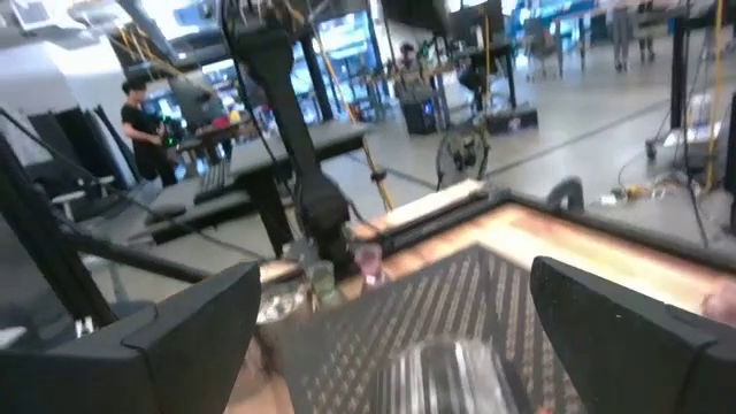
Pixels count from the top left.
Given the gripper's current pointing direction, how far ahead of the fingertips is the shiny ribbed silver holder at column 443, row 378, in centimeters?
The shiny ribbed silver holder at column 443, row 378 is 8.9 cm ahead.
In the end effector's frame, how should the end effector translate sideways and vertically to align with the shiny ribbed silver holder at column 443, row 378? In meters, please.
Aligning the claw with the shiny ribbed silver holder at column 443, row 378 in gripper coordinates takes 0.039 m to the right and 0.130 m down.
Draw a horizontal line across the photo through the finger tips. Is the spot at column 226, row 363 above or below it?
In the photo, the spot at column 226, row 363 is below the finger tips.
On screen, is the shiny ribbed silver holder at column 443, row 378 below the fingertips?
Yes.
